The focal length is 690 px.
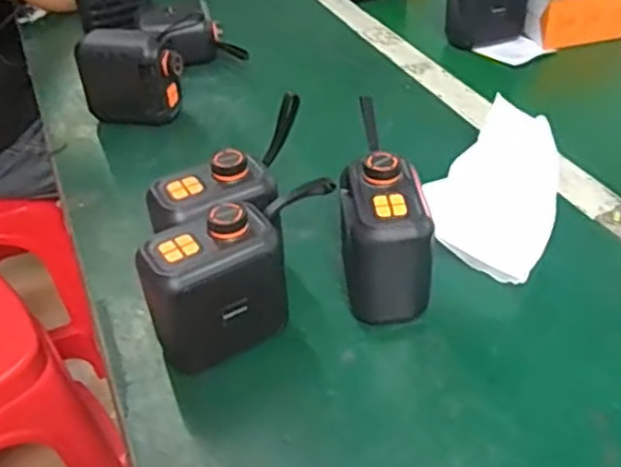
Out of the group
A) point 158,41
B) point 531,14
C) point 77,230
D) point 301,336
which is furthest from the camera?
point 531,14

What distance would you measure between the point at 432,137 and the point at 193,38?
0.32 m

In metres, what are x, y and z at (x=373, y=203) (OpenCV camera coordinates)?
(0.042, -0.020, 0.455)

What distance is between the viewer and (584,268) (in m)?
0.52

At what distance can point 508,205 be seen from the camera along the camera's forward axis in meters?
0.57

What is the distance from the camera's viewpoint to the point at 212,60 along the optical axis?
84.5 cm

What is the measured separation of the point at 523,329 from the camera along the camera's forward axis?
0.48m

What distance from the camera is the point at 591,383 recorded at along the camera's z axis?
0.45 meters

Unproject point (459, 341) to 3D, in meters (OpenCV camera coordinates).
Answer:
(0.103, 0.075, 0.482)

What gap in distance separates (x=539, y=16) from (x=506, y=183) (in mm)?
323

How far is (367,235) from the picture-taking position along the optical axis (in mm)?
439

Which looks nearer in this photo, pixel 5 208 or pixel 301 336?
pixel 301 336

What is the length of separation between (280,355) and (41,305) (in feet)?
4.52

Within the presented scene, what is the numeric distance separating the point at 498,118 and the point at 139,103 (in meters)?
0.36

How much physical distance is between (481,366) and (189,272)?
0.20 m

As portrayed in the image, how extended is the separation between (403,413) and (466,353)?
0.07 meters

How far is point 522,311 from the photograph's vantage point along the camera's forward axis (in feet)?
1.63

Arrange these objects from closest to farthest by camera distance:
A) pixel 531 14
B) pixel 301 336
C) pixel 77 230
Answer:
pixel 301 336 → pixel 77 230 → pixel 531 14

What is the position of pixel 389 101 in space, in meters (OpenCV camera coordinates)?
(0.086, -0.143, 0.751)

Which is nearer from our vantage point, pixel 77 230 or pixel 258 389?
pixel 258 389

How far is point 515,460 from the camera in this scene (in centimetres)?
40.8

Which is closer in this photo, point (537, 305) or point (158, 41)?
point (537, 305)

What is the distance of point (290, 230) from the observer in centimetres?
58.2
